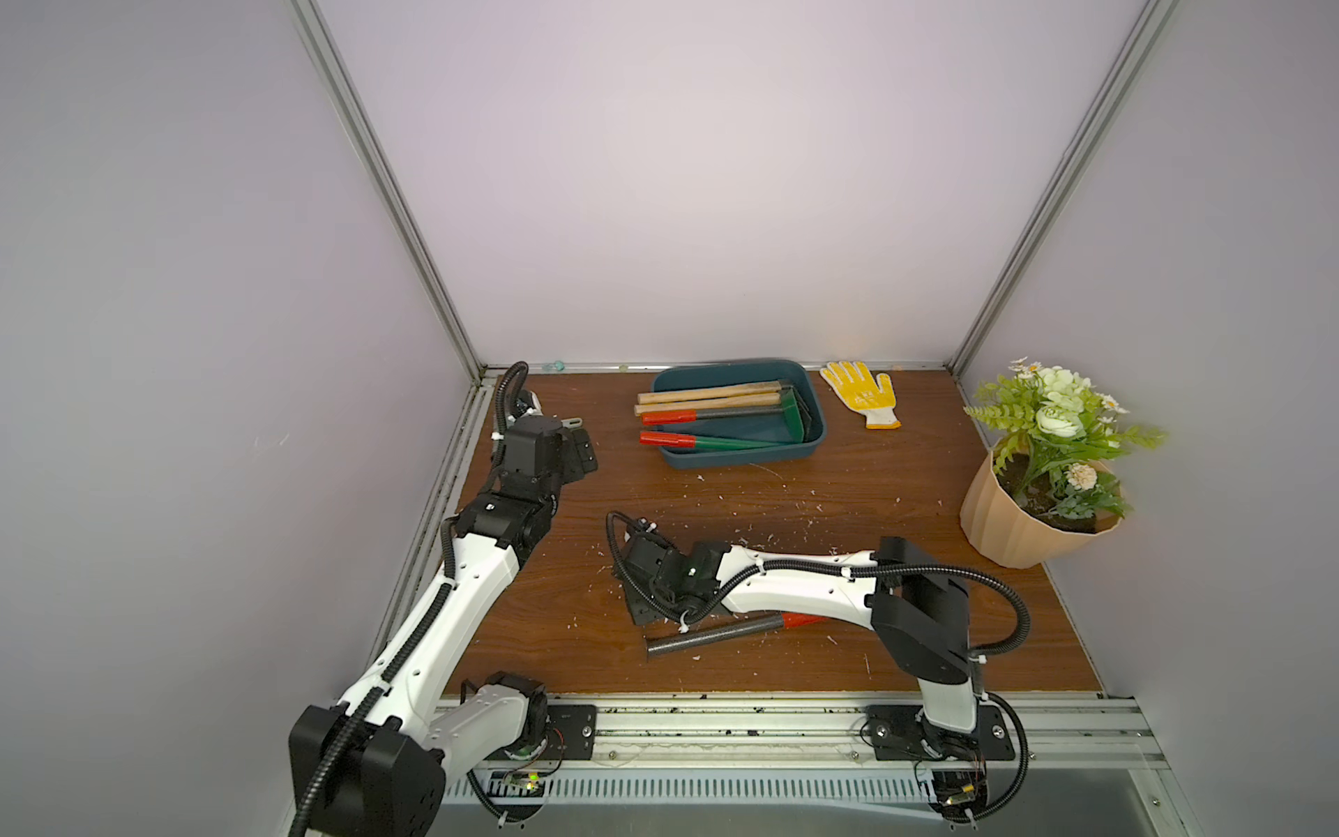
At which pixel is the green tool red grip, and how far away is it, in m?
(793, 424), 1.053 m
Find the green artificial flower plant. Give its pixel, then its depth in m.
(1056, 437), 0.738 m
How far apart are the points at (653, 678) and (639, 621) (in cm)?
14.5
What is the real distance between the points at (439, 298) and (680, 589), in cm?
84.3
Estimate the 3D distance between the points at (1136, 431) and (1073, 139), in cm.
50.6
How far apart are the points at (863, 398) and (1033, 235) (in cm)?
44.7
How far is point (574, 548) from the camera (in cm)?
94.3
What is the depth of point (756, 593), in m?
0.55
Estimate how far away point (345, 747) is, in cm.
37.5
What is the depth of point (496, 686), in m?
0.66
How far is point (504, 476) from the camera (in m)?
0.59
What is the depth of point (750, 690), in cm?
78.3
